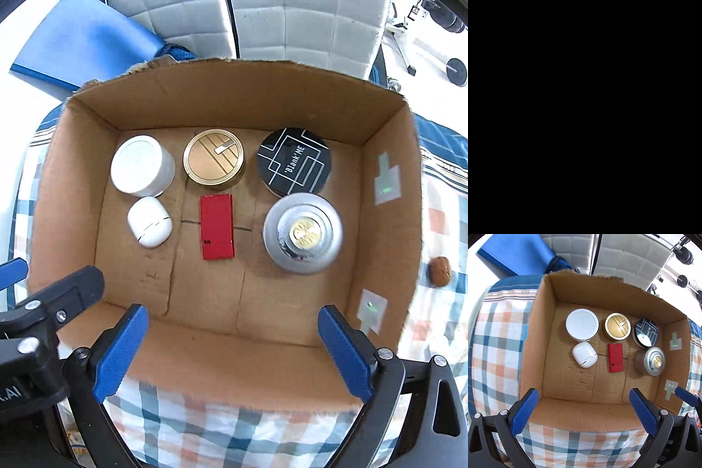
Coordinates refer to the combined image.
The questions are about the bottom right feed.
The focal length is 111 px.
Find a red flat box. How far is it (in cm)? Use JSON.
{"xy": [615, 357], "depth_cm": 24.6}
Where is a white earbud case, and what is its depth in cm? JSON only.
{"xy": [584, 354], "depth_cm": 22.3}
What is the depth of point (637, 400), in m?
0.089
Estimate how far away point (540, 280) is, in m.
0.247
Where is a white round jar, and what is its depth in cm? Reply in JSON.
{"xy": [582, 324], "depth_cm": 20.8}
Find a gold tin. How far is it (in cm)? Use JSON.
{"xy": [616, 325], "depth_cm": 22.7}
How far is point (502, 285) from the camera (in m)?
0.234
